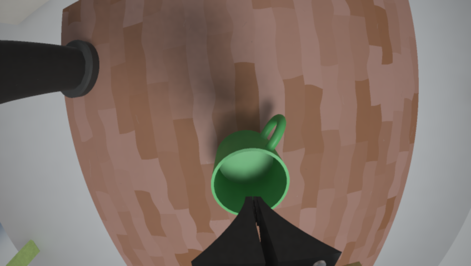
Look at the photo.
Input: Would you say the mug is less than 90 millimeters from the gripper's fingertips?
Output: no
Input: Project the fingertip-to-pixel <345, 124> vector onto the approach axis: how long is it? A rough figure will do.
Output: approx. 138 millimeters
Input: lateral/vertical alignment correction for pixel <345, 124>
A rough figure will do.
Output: right by 154 millimeters, up by 22 millimeters
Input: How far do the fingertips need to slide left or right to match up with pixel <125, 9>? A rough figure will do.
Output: left by 168 millimeters
